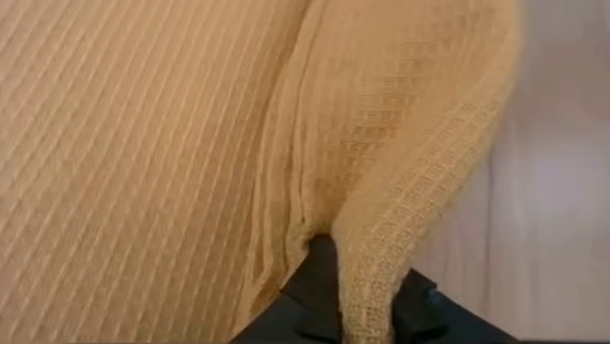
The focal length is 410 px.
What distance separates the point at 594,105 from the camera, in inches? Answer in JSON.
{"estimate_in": 7.7}

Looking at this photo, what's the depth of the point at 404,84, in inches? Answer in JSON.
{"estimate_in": 4.5}

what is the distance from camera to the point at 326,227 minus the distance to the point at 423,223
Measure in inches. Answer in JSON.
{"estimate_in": 0.8}

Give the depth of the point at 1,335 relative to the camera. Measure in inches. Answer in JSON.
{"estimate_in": 3.5}

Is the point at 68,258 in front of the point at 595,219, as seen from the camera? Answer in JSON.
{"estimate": true}

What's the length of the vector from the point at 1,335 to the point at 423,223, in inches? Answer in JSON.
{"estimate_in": 3.8}

